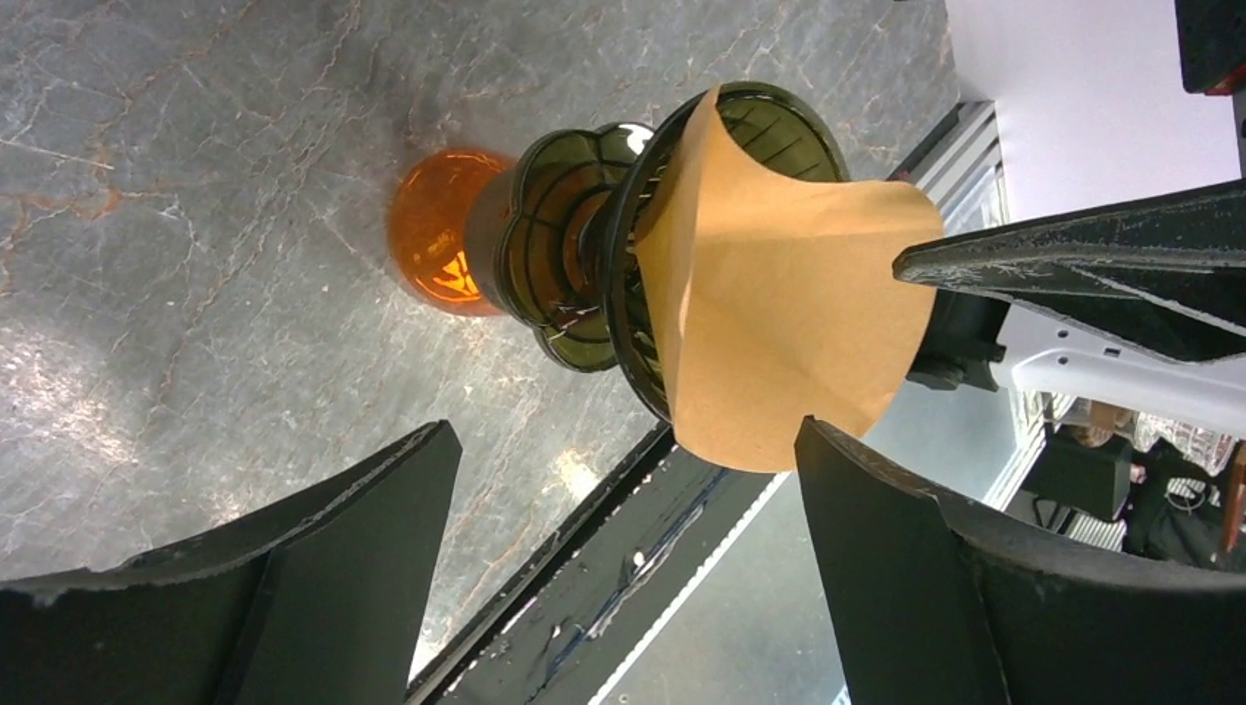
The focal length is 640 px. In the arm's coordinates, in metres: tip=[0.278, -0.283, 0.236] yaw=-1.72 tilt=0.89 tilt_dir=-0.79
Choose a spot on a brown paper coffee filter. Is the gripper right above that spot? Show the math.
Brown paper coffee filter: pixel (789, 323)
Where the gripper would land: (365, 317)
Offset right in the image ~ 0.055 m
Offset up in the image ~ 0.021 m
Image right, in the arm's axes = (cos(yaw), sin(yaw)) = (cos(-1.72), sin(-1.72)) = (-0.149, -0.989)
Image up, in the arm's axes = (-sin(yaw), cos(yaw)) = (0.989, -0.149)
Move = offset right * image right + offset up * image up = 0.055 * (-0.149, -0.989) + 0.021 * (0.989, -0.149) = (0.013, -0.058) m
New position = tip + move = (0.278, -0.283) + (0.013, -0.058) = (0.291, -0.341) m
Distance to move = sqrt(0.013**2 + (-0.058)**2) = 0.059 m
Lined up (within 0.02 m)? 0.059 >= 0.02, so no
